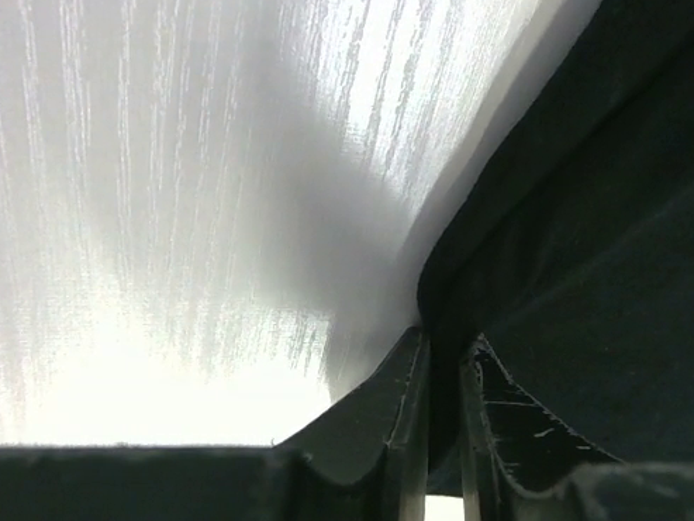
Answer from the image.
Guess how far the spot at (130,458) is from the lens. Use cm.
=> ~3.6 centimetres.
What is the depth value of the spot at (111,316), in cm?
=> ~12.2 centimetres.
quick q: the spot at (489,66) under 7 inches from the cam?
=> Yep.
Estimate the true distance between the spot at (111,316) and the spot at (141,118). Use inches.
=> ~1.6 inches.
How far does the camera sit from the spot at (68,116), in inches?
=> ~3.9 inches.
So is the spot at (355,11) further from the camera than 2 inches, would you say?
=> Yep.
